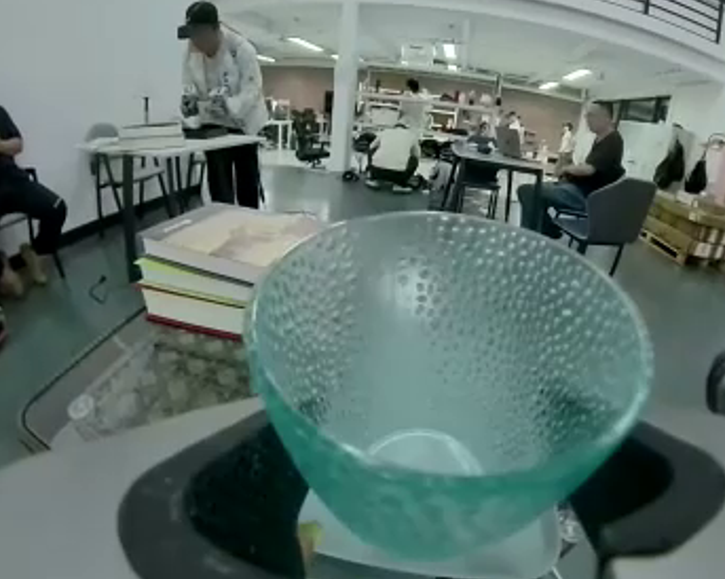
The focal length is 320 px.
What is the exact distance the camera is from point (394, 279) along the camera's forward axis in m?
0.100

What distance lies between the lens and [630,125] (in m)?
3.812

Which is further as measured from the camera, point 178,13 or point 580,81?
point 580,81

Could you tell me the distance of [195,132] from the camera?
56.99 inches

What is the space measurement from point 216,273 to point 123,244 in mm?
2305

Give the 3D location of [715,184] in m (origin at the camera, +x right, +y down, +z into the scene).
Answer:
(4.313, -1.158, 2.353)

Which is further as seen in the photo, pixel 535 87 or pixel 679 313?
pixel 535 87

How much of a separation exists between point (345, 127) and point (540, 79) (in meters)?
3.161

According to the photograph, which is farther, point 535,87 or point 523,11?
point 535,87

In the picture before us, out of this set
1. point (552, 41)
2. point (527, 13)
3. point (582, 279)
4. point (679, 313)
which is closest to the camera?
point (582, 279)

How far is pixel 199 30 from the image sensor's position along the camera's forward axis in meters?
1.275

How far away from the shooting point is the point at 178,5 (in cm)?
215.5

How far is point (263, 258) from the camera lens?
0.360 metres

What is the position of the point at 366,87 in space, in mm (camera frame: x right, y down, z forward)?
(-23, -2755, 3876)

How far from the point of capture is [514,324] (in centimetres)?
9.1

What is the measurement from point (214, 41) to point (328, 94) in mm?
3852

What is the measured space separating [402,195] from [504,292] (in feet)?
11.631

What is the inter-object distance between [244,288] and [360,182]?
12.108ft

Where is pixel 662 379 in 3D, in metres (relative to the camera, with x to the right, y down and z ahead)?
(1.432, 0.506, 1.151)

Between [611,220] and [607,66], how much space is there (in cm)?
436.5

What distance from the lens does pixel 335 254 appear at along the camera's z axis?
0.094m

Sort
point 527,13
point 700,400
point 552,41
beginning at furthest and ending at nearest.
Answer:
point 552,41, point 527,13, point 700,400

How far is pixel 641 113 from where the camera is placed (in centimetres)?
363.0
